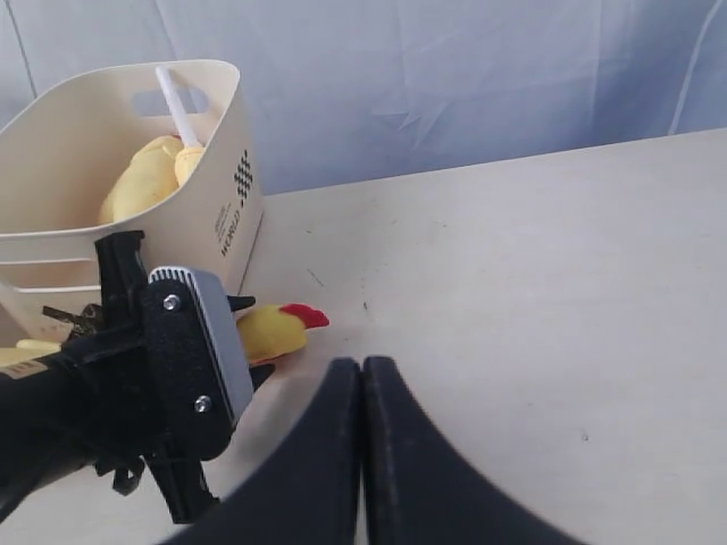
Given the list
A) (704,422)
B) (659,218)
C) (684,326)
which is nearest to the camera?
(704,422)

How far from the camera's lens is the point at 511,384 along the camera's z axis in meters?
0.387

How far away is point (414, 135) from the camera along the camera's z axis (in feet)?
2.292

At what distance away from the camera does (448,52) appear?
63.2cm

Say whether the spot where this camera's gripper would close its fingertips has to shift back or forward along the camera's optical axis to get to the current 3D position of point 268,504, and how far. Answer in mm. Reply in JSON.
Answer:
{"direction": "back", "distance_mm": 53}

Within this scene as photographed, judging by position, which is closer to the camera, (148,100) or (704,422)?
(704,422)

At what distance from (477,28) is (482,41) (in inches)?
0.60

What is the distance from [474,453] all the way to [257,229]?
0.985ft

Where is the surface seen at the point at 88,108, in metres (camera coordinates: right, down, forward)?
(-0.255, -0.131, 0.526)

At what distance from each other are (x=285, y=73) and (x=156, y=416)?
0.480 m

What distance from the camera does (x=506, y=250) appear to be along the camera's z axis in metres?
0.489

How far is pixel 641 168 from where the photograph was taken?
55.7cm

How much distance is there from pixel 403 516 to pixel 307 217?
1.648ft

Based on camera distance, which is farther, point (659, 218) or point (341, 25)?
point (341, 25)

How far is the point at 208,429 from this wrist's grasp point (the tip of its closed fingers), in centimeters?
13.2

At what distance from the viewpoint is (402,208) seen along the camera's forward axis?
1.812 ft

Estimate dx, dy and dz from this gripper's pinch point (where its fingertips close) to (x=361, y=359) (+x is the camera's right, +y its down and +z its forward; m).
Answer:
(0.001, 0.051, 0.296)

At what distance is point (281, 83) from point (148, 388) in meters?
0.476

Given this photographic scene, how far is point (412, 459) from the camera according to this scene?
0.078 m

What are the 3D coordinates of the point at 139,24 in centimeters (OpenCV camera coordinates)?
(-23.5, -23.7, 59.7)

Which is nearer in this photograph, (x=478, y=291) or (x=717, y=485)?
(x=717, y=485)

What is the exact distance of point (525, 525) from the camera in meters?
0.061

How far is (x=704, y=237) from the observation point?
0.474 m

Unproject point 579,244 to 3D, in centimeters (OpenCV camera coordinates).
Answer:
(18.8, -0.4, 48.5)

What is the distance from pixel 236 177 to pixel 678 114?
1.866 ft

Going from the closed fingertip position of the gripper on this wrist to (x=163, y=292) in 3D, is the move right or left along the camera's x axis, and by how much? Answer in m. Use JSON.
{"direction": "left", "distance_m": 0.081}

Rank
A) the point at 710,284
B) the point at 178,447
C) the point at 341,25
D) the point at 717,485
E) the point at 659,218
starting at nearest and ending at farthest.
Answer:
the point at 178,447
the point at 717,485
the point at 710,284
the point at 659,218
the point at 341,25
